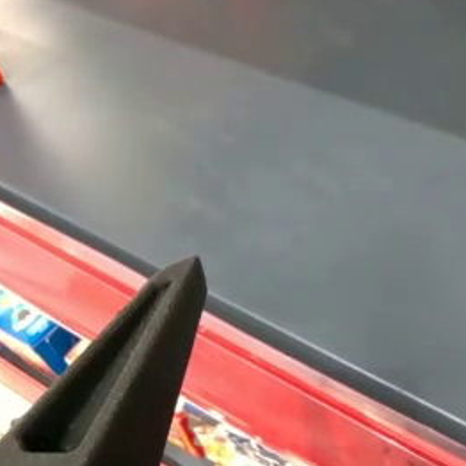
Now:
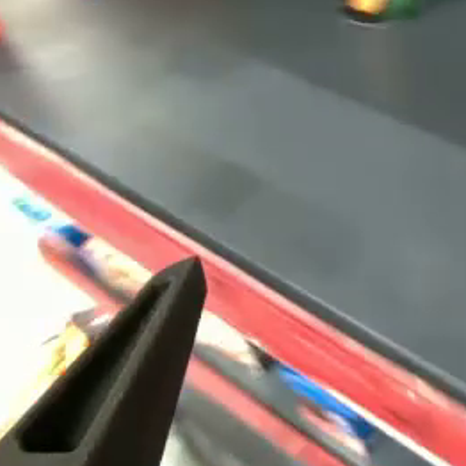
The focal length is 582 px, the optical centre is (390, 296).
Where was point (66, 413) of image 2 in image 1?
on the gripper
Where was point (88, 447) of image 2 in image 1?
on the gripper
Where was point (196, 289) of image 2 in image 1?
on the gripper
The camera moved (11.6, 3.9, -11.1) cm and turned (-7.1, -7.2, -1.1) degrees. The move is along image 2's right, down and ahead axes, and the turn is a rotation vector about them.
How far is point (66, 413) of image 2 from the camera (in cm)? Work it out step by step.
Same point in image 1: it moves with the camera, so can't triangulate
Depth ≈ 8.2 cm
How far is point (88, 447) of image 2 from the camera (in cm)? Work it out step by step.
Same point in image 1: it moves with the camera, so can't triangulate
Depth ≈ 7.5 cm
